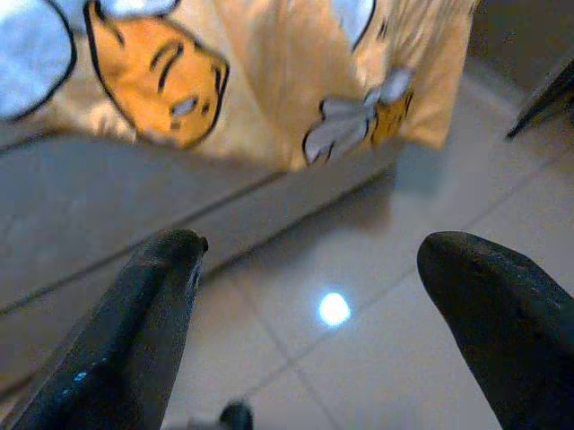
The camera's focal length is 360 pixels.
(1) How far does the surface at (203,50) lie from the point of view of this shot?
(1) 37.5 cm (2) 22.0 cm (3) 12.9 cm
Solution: 1
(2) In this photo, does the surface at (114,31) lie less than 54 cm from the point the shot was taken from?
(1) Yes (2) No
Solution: 1
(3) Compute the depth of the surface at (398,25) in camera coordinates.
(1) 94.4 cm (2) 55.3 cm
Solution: 2
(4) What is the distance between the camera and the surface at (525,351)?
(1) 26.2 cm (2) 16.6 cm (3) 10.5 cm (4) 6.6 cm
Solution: 4
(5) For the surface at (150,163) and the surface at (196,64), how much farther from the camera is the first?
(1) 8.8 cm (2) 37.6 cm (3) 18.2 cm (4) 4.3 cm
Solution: 1
